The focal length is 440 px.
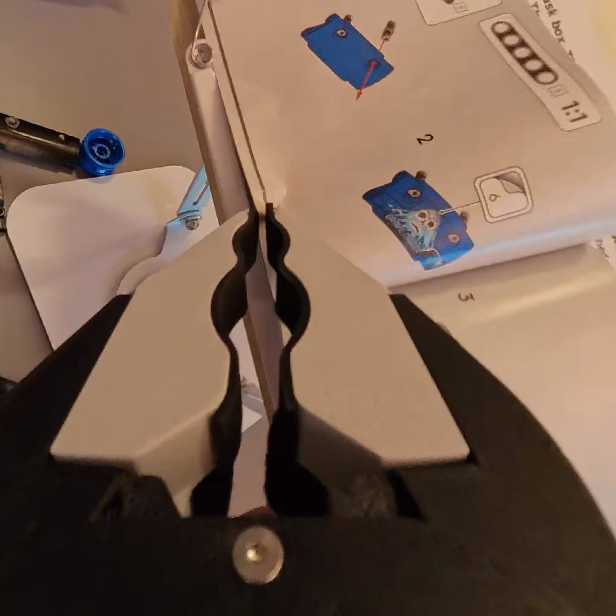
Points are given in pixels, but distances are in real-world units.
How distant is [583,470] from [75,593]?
0.17 metres

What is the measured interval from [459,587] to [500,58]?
0.577 ft

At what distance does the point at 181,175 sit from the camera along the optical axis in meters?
0.36

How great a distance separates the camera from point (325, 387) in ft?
0.25

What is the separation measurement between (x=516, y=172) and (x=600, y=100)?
0.04 meters

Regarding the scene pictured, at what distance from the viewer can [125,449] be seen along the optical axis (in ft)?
0.21

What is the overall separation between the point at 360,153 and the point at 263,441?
0.28 meters

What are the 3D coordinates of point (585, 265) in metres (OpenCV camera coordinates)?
(0.099, -0.017, 0.169)

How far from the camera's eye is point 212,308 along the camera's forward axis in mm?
90

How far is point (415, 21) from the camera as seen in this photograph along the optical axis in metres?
0.17

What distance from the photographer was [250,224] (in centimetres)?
11.8

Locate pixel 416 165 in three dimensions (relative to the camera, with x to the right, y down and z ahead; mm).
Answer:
(38, -52, 155)

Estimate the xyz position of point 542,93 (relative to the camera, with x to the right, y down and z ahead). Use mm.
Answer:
(83, -78, 157)

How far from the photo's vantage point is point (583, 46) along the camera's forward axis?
0.19m

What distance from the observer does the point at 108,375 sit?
2.93 inches

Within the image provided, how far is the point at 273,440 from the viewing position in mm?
366
